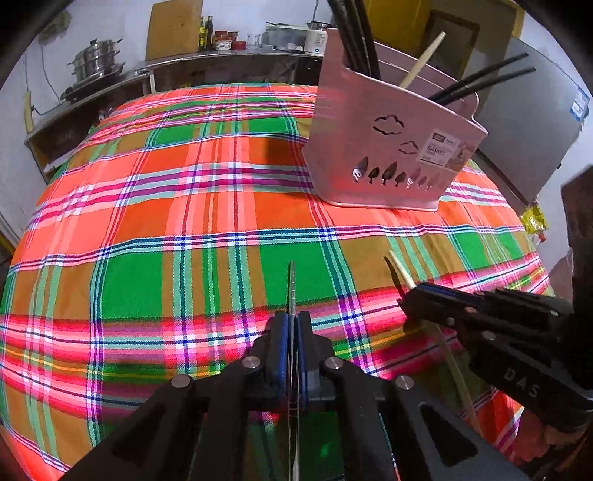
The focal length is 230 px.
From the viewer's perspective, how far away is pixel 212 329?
0.381 feet

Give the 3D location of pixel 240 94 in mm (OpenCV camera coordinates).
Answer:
(-100, -309, 339)

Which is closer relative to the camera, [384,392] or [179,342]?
[384,392]

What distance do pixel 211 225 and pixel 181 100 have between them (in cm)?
34.1

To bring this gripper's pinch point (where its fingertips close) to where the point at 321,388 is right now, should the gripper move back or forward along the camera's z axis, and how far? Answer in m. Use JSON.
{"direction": "back", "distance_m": 0.060}

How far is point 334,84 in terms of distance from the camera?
0.129 meters

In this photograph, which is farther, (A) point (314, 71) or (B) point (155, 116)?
(A) point (314, 71)

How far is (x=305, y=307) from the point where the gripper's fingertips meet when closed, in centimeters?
0.9

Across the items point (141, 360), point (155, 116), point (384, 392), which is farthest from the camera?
point (155, 116)

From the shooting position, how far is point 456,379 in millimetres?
114

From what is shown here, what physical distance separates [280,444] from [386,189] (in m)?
0.203

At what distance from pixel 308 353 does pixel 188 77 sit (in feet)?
5.074

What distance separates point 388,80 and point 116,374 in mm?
278

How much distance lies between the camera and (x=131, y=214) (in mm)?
142

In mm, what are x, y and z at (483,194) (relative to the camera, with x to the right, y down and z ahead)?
(308, -104, 264)

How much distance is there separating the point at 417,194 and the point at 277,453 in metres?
0.234

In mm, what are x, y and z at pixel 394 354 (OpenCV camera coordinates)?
(63, 60, 124)

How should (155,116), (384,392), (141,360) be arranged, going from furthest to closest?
1. (155,116)
2. (141,360)
3. (384,392)

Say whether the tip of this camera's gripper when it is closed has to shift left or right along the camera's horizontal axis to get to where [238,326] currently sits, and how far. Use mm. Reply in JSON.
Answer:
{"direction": "left", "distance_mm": 30}

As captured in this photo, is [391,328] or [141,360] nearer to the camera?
[141,360]

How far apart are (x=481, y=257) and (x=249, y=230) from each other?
23.8 centimetres

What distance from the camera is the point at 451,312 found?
104 millimetres

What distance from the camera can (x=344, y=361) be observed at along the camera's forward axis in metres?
0.079

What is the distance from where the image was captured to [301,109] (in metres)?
0.264

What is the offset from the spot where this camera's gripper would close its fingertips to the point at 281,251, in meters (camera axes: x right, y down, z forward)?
(-0.008, -0.040, 0.019)

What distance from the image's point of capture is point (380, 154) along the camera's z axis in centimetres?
15.1

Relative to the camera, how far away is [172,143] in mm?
197
